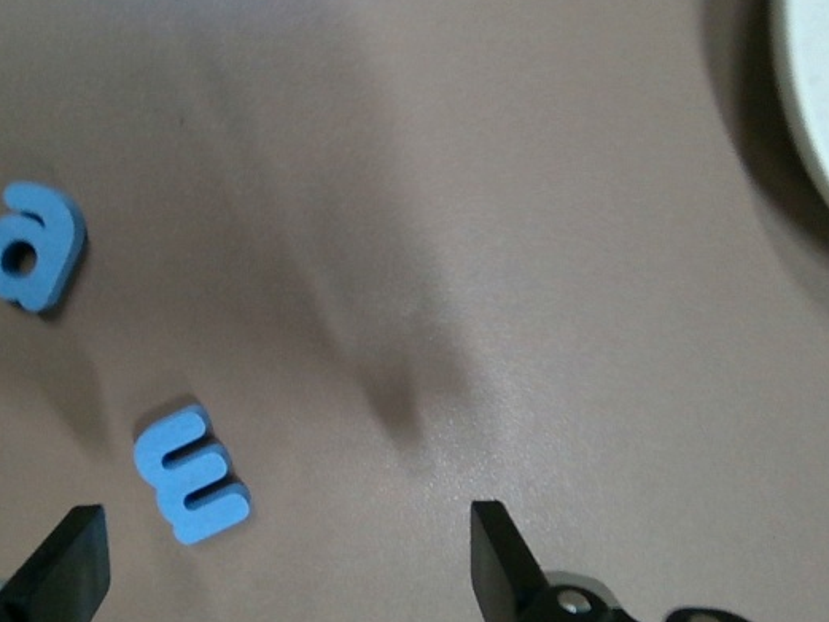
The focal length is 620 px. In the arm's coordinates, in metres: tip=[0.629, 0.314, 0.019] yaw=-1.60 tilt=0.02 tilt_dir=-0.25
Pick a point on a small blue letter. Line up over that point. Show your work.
Small blue letter: pixel (46, 221)
Spot straight below the gripper: (294, 477)
Offset right in the image ≈ -0.067 m
Offset up in the image ≈ 0.078 m
Image right, in the arm's axes = (cos(yaw), sin(yaw)) = (cos(-1.60), sin(-1.60)) = (-0.029, -1.000)
Image up, in the arm's axes = (-sin(yaw), cos(yaw)) = (1.000, -0.029)
Move = offset right × image right + offset up × image up = -0.067 × (-0.029, -1.000) + 0.078 × (1.000, -0.029) = (0.080, 0.065) m
New position = tip + move = (0.629, 0.314) + (0.080, 0.065) = (0.709, 0.379) m
Length of the move = √(0.080² + 0.065²) = 0.103 m
Lined up already (within 0.02 m)? 0.103 ≥ 0.02, so no
